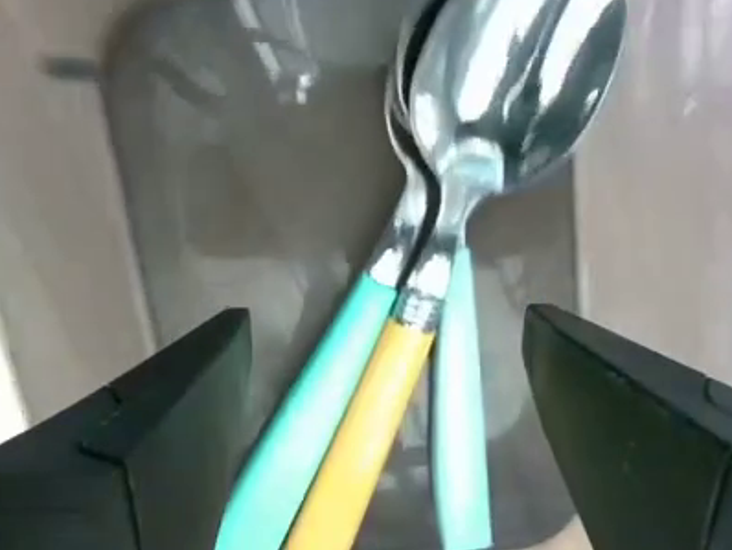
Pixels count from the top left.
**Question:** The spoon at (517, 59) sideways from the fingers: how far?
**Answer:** right by 2.7 cm

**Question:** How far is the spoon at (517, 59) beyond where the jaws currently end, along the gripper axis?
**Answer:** approx. 4.1 cm

